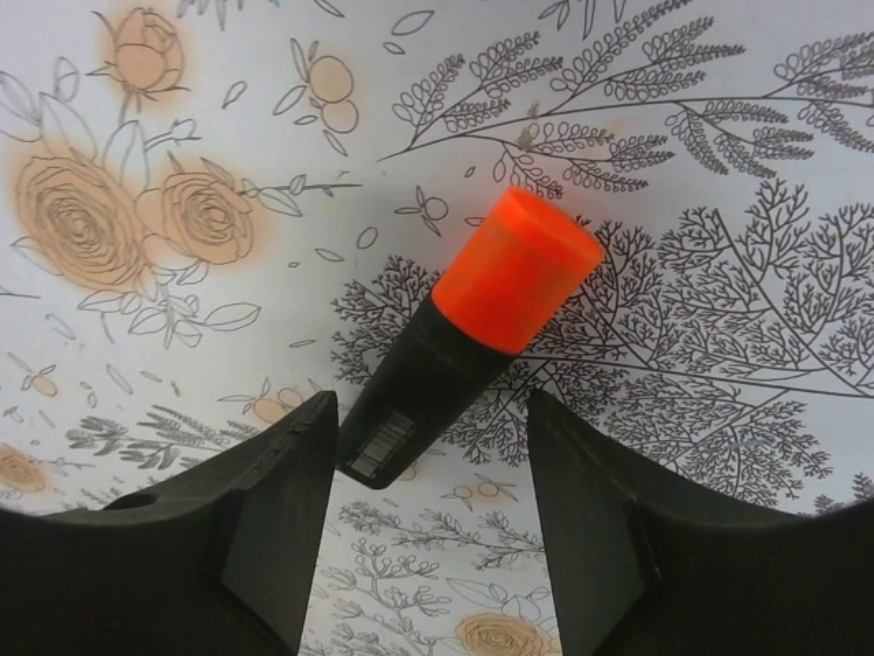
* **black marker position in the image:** (421, 386)
